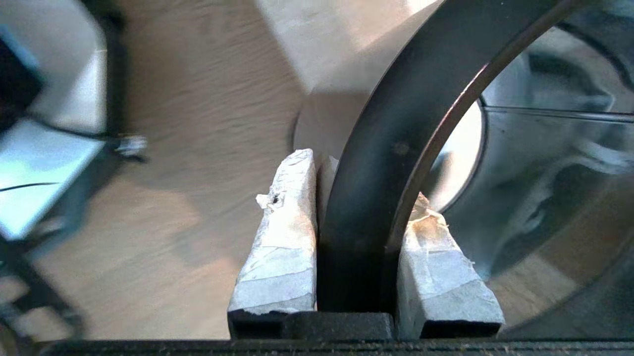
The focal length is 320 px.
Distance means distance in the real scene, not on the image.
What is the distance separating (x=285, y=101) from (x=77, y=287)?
2.053 ft

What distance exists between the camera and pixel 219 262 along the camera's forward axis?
759 mm

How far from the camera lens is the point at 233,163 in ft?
2.395

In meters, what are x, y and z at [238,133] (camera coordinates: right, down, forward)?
(-0.181, -0.104, 0.720)

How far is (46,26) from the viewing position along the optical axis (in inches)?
16.54

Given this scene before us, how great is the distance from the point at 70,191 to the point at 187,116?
0.935 ft

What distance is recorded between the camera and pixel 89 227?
695mm

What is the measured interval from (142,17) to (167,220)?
43.6 cm

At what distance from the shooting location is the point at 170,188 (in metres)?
0.717

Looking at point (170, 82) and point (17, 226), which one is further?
point (170, 82)

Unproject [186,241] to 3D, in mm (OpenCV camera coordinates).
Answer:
(-310, 144, 741)

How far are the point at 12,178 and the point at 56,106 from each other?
11.4 cm

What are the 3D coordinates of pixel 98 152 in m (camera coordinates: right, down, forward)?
(-0.321, -0.040, 0.458)

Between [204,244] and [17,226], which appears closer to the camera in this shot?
[17,226]

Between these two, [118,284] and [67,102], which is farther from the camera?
[118,284]

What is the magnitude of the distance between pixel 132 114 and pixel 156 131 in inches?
2.28

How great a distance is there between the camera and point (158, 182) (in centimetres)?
71.0

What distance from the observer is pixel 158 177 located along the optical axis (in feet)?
2.325

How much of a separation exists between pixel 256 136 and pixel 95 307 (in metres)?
0.532

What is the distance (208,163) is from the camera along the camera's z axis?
2.367ft

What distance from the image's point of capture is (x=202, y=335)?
75.4 cm
